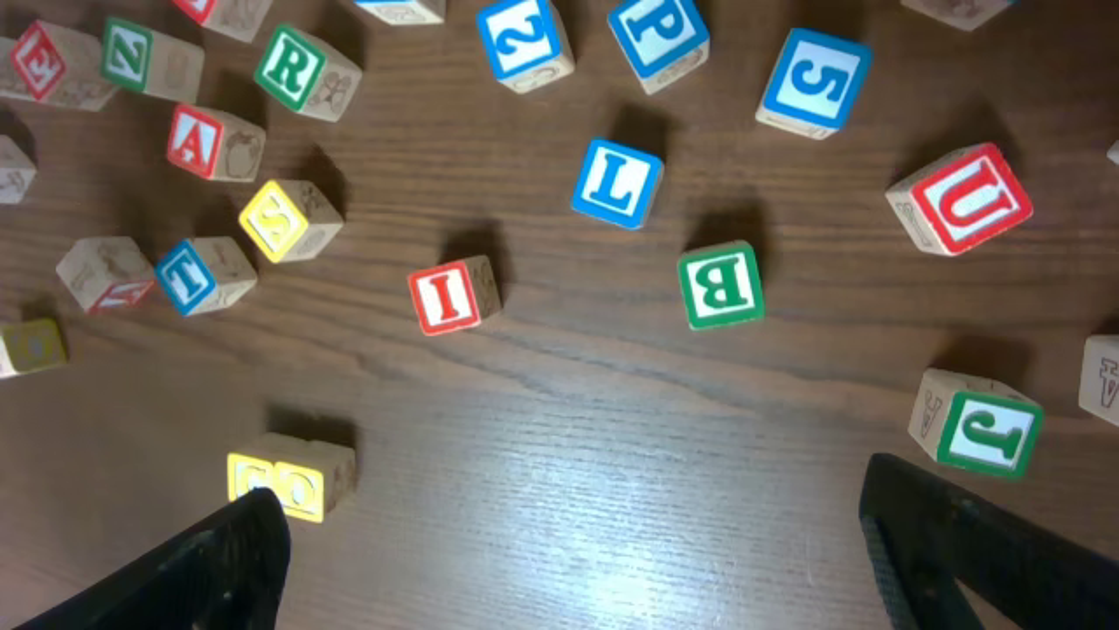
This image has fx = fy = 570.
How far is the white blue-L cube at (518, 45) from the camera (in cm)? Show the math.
Physical size ≈ 3.2 cm
Endpoints: (489, 56), (563, 29)
Size in the image = √((563 - 489)² + (56 - 29)²) = 79 px
Depth = focal length × physical size / size in the image = 570 × 3.2 / 79 = 23.1 cm
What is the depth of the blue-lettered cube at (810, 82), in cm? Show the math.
Physical size ≈ 3.0 cm
Endpoints: (776, 69), (853, 100)
Size in the image = √((853 - 776)² + (100 - 69)²) = 83 px
Depth = focal length × physical size / size in the image = 570 × 3.0 / 83 = 20.6 cm
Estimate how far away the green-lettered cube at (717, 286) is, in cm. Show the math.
Physical size ≈ 3.0 cm
Endpoints: (682, 293), (760, 278)
Size in the image = √((760 - 682)² + (293 - 278)²) = 79 px
Depth = focal length × physical size / size in the image = 570 × 3.0 / 79 = 21.6 cm
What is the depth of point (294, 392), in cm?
32.3
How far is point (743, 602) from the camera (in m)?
0.278
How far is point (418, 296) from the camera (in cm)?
26.0
